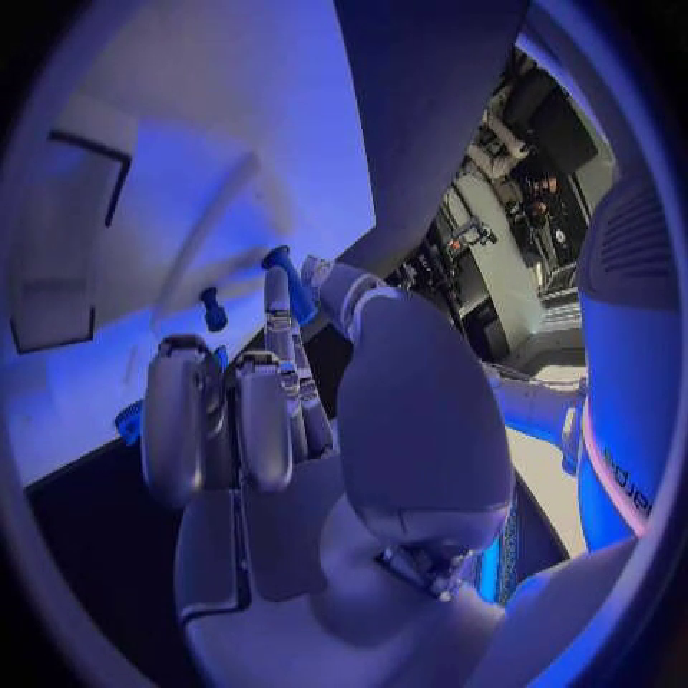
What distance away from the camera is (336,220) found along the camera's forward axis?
150mm

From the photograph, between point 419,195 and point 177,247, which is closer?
point 177,247

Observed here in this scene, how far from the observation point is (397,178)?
0.15 meters

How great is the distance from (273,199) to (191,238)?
0.04m

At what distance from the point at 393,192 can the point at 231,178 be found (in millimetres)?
159

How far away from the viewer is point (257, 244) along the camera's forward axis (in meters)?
0.11

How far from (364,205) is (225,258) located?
125mm

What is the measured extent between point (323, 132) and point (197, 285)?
97 mm

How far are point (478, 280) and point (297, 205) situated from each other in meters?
1.75

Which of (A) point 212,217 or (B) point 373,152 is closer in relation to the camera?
(A) point 212,217

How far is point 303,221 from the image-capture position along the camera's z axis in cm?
12.3

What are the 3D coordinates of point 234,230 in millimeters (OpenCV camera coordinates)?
(-55, -47, 84)

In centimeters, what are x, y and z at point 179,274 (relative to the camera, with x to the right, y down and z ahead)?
(-8.5, -2.9, 7.9)

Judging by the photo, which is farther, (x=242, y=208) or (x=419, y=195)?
(x=419, y=195)

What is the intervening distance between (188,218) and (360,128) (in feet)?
0.31

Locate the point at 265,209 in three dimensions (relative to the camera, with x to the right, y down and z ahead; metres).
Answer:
(-0.041, -0.058, 0.091)

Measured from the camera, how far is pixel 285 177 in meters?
0.08

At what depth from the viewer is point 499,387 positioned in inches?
13.81

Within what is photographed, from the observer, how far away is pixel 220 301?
125 millimetres

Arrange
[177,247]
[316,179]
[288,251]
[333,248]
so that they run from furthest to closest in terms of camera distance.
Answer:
1. [333,248]
2. [288,251]
3. [316,179]
4. [177,247]

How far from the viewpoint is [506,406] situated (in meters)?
0.33

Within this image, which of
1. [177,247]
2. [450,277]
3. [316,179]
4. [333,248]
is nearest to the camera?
[177,247]

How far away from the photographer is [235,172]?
2.45 inches
